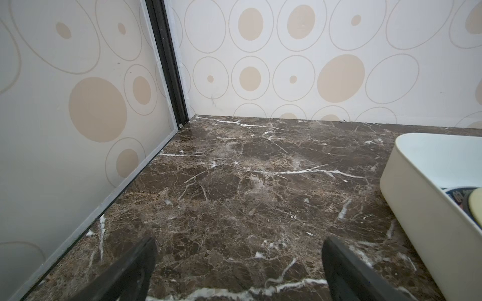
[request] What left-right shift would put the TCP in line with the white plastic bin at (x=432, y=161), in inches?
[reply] 11.5 inches right
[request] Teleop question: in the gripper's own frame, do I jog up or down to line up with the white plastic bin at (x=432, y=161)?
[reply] down
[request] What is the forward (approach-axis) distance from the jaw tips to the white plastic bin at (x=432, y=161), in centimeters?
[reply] about 15.3 centimeters
